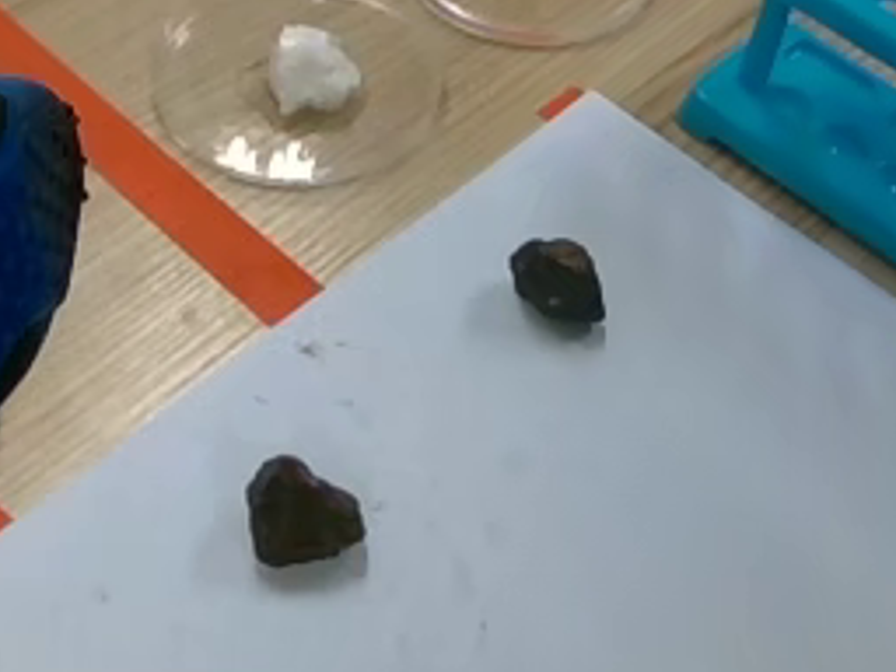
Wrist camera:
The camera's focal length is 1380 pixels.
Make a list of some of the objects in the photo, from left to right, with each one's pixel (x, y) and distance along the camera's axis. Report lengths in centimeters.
- dark brown rock: [295, 516]; 32.1 cm
- white cotton ball: [309, 68]; 43.0 cm
- dark brown rock: [558, 281]; 37.7 cm

